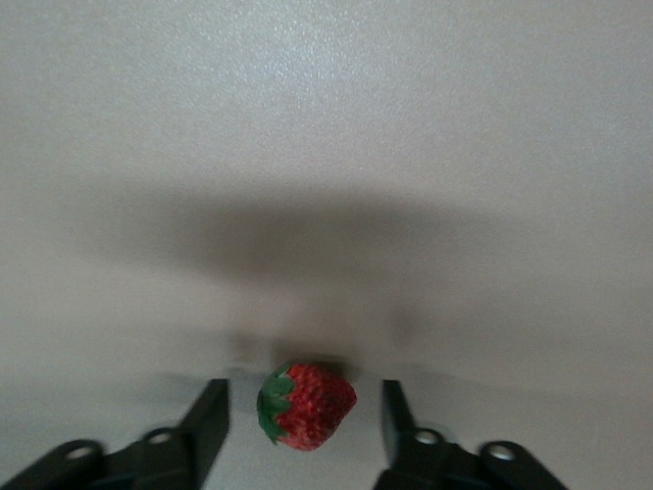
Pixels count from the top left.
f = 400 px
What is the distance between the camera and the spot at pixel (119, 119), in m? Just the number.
0.132

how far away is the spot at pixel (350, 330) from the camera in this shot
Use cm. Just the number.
15.9

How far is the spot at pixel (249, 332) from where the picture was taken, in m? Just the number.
0.156

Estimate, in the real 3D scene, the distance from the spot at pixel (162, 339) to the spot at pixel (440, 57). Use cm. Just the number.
14.5

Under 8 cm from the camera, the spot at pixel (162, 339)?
No.

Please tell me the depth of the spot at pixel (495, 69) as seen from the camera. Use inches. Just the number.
5.4

